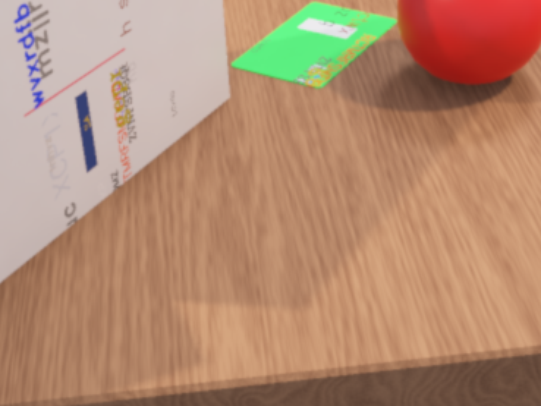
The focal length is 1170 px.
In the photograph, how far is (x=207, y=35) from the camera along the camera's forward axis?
0.537m

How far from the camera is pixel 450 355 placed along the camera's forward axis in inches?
16.18

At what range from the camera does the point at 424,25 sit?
53.8 cm

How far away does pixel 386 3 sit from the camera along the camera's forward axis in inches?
25.63

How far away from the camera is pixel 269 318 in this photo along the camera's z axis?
0.432 meters

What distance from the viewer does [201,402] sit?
0.408 metres
